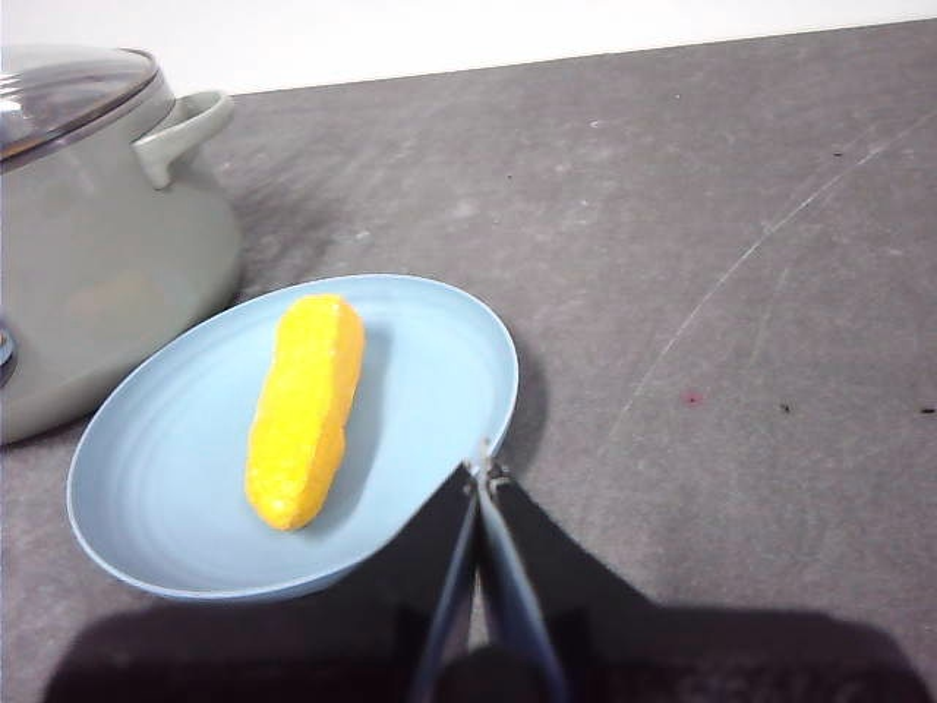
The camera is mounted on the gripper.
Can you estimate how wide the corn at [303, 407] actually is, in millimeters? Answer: 40mm.
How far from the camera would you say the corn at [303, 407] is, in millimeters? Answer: 273mm.
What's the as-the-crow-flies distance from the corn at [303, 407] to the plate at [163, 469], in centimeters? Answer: 8.4cm.
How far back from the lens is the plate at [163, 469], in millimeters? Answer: 304mm.
